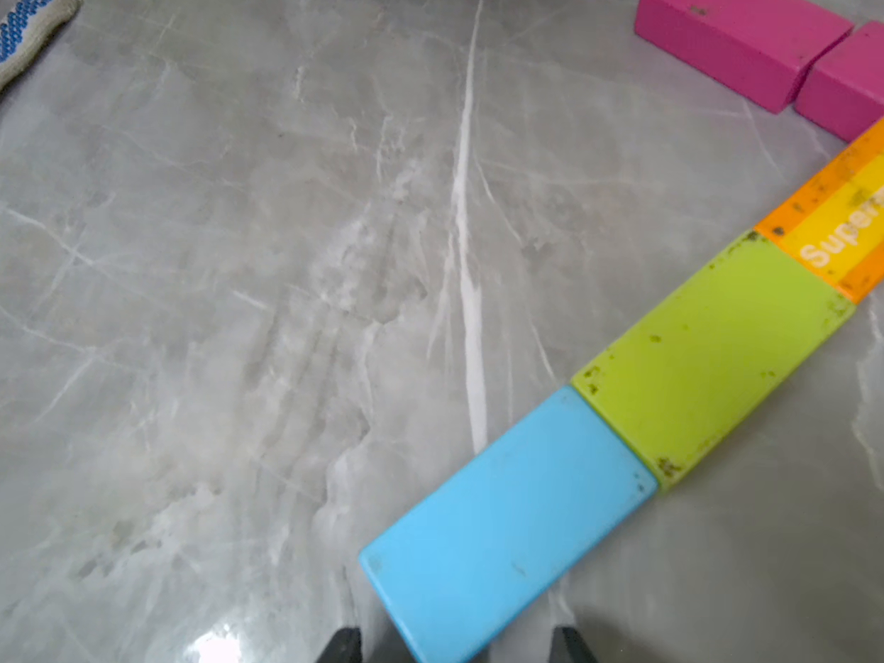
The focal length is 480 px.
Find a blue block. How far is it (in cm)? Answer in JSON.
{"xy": [494, 536], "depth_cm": 9.6}
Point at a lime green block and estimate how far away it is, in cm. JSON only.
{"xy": [680, 379], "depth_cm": 10.5}
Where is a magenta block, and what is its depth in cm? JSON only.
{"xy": [882, 72], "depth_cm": 13.6}
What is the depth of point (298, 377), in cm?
13.2
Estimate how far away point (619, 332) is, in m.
0.128
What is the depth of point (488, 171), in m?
0.155
